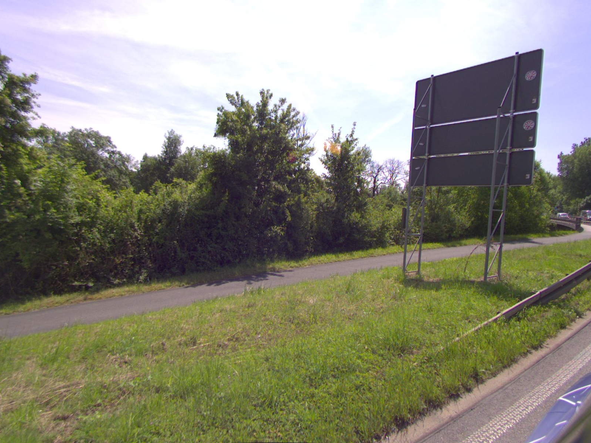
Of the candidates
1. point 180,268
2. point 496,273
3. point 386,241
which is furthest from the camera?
point 386,241

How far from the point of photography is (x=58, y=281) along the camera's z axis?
33.7ft

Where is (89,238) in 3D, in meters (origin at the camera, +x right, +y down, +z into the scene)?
(-6.09, 0.49, 10.51)

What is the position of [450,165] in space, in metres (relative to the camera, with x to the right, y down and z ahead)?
(3.95, -1.38, 9.58)

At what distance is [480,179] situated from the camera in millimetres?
9009

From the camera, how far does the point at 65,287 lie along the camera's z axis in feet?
33.2

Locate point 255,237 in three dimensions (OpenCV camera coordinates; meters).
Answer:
(-1.57, 0.61, 14.13)

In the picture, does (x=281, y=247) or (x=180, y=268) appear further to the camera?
(x=281, y=247)

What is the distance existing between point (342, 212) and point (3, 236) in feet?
41.5

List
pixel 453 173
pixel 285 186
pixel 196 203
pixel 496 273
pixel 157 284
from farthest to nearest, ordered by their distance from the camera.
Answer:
pixel 285 186 → pixel 196 203 → pixel 157 284 → pixel 453 173 → pixel 496 273

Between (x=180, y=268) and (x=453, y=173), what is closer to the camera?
(x=453, y=173)

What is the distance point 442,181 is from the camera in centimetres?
976

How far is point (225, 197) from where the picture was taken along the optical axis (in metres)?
12.1

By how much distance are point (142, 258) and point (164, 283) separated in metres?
1.45

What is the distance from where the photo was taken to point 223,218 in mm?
13024

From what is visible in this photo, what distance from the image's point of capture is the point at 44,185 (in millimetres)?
9863

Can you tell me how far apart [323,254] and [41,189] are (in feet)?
33.6

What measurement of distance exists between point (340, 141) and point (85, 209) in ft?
37.6

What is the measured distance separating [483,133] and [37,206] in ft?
39.0

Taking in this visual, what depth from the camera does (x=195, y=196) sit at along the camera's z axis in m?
13.0

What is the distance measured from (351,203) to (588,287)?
10.4m

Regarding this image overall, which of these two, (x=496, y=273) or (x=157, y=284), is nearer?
(x=496, y=273)

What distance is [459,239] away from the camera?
20.4 meters
